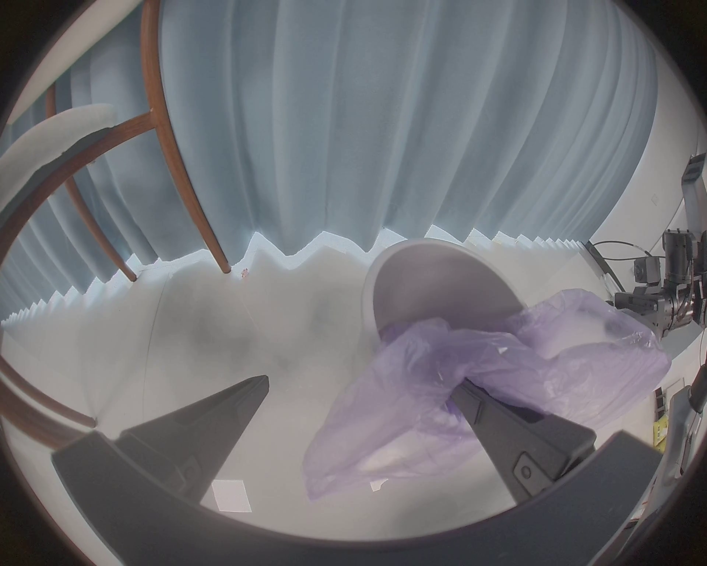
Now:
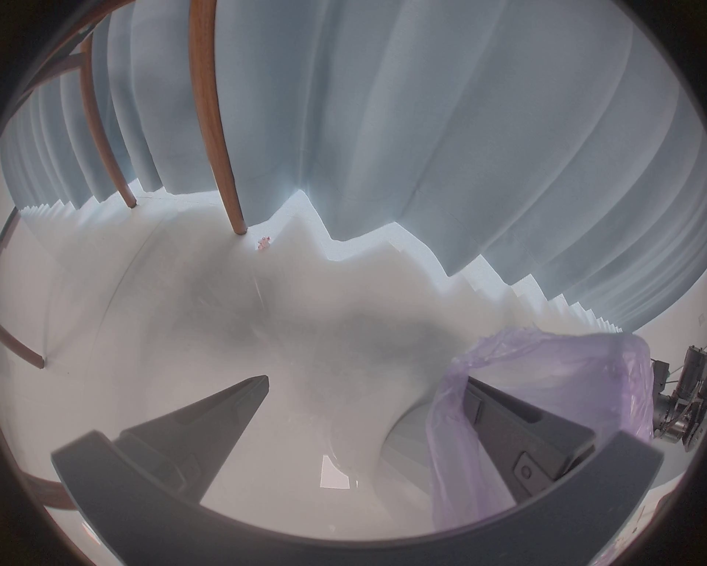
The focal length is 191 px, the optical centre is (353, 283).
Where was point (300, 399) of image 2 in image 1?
[295, 349]
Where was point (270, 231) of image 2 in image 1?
[246, 264]
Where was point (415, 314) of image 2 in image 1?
[352, 282]
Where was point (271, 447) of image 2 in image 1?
[287, 383]
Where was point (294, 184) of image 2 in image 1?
[251, 230]
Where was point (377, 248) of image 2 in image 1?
[317, 251]
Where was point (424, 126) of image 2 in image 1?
[312, 173]
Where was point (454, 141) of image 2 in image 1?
[335, 171]
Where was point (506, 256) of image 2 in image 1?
[406, 224]
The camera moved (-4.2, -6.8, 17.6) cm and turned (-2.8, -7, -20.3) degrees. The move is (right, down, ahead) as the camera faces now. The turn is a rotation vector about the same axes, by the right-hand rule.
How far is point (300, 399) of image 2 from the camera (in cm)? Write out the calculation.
Match in image 1: (295, 349)
Lens distortion: too large to triangulate
Depth by eye: about 20.7 cm
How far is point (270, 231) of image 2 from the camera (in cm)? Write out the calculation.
Match in image 1: (246, 264)
Lens distortion: too large to triangulate
Depth by eye: about 32.1 cm
